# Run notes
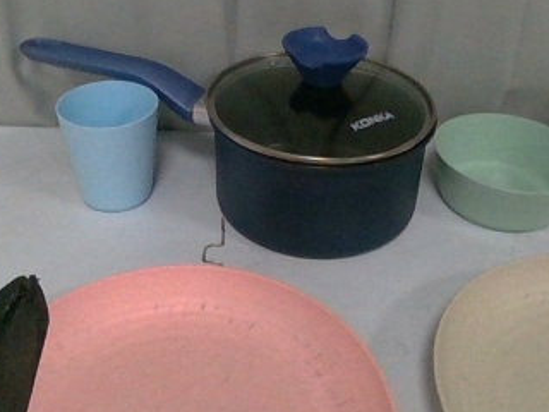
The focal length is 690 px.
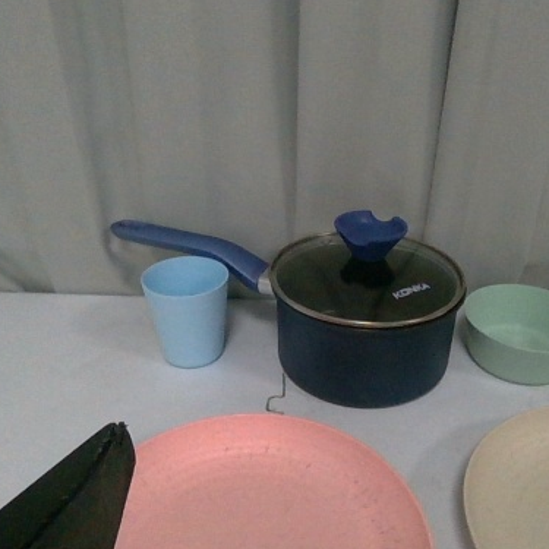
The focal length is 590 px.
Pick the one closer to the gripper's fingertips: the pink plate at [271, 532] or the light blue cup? pink plate
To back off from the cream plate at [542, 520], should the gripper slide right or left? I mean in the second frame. left
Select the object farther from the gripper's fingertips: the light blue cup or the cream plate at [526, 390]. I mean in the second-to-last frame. light blue cup
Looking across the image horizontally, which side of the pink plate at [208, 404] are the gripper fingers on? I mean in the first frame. right
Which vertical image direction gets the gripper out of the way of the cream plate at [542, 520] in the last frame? up
